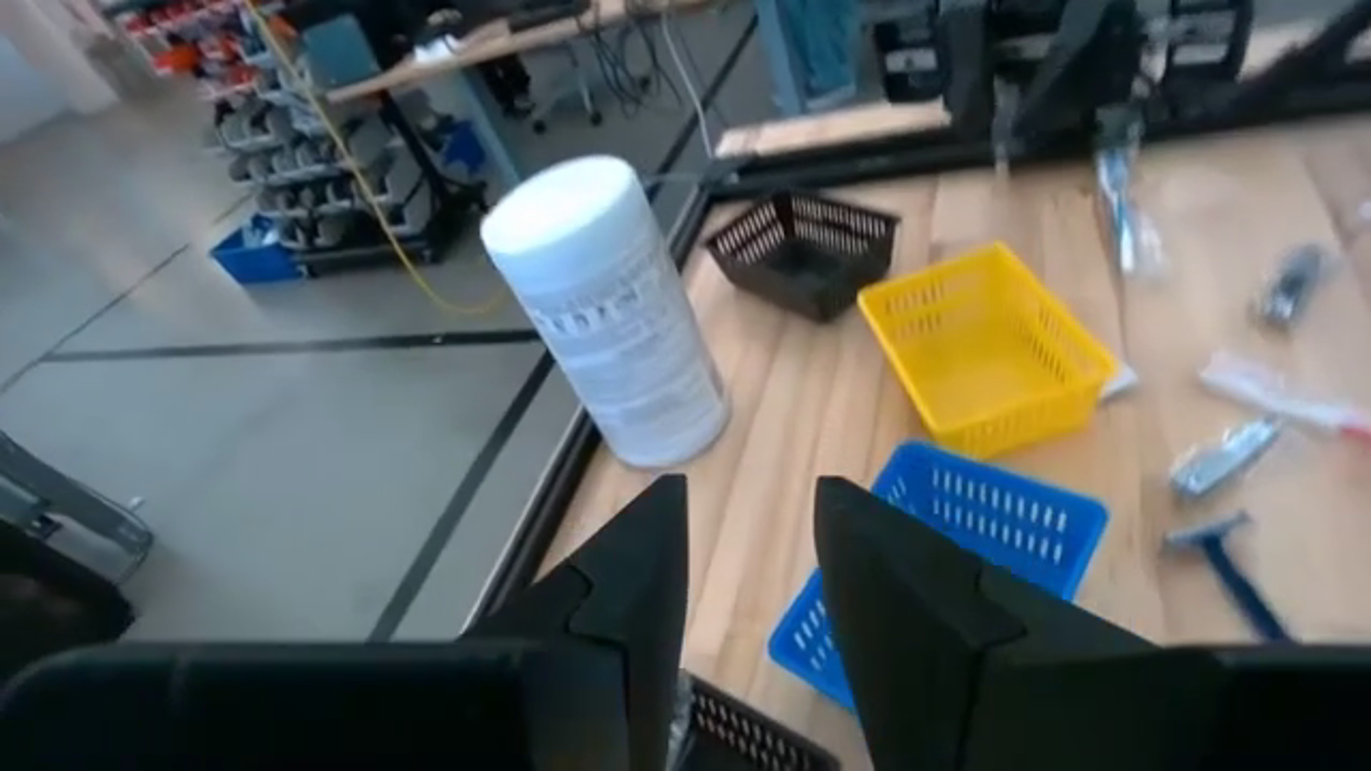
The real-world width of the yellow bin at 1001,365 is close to 116 millimetres.
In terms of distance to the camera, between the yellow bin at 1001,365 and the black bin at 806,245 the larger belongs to the black bin.
